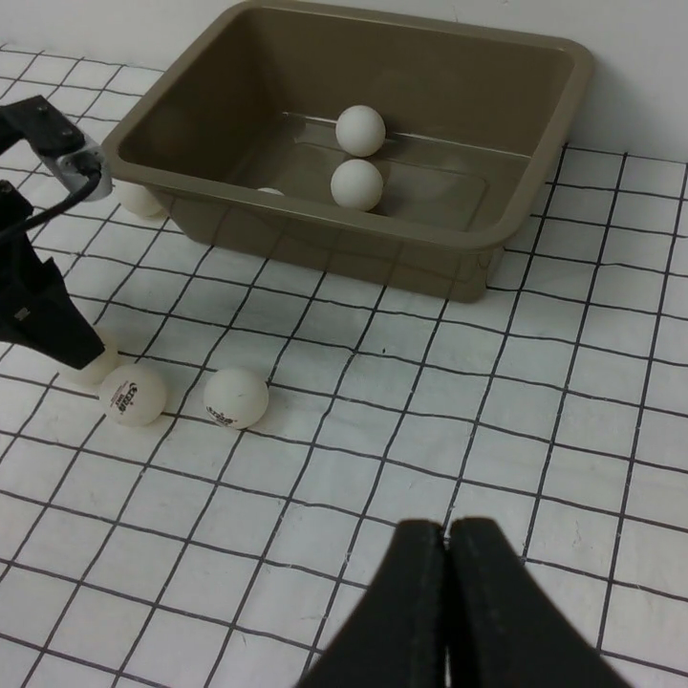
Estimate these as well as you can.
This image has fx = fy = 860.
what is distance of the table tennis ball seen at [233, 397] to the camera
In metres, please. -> 0.530 metres.
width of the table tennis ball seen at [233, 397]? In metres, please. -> 0.039 metres.
